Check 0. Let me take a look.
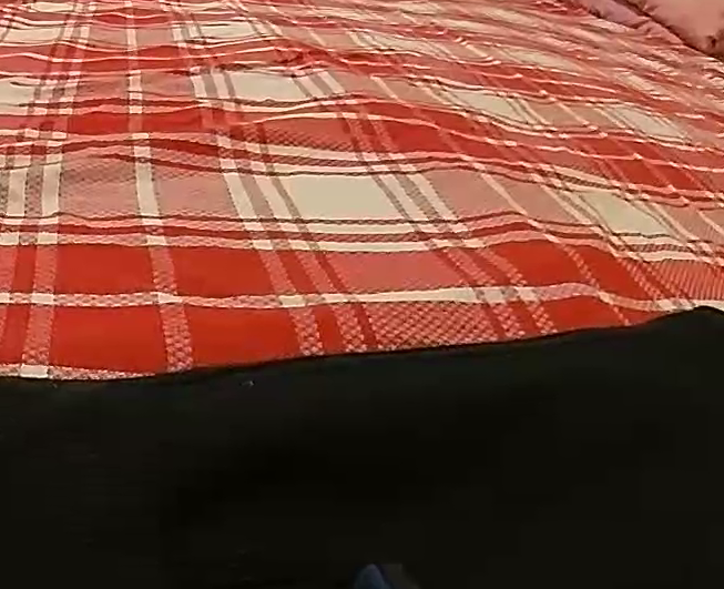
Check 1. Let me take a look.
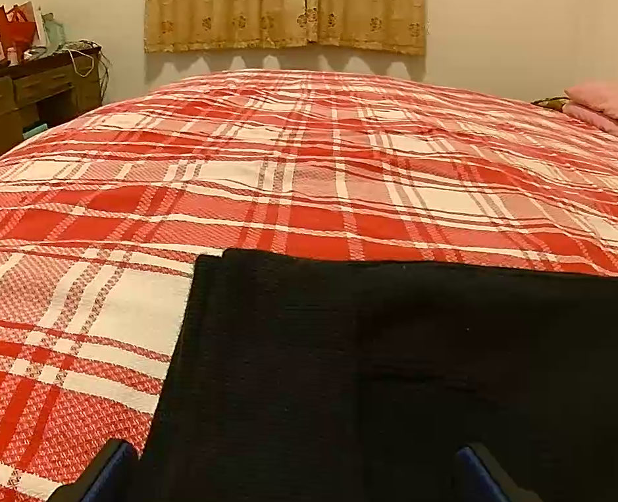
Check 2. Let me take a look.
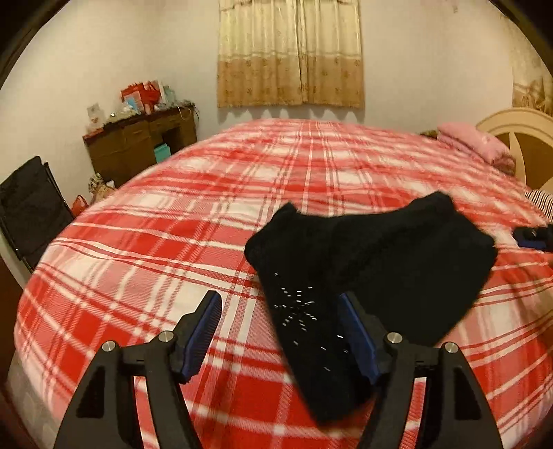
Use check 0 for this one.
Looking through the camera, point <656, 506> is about 15 centimetres away.
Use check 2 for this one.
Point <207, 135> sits 222 centimetres from the camera.
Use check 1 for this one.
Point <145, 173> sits 28 centimetres from the camera.
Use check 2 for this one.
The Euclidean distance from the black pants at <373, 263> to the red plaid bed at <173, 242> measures 21 centimetres.
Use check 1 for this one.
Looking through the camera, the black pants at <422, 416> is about 11 centimetres away.
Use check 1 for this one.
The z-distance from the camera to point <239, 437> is 9 centimetres.
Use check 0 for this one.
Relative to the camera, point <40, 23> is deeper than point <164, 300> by 32 centimetres.
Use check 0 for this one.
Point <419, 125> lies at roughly 39 centimetres from the camera.
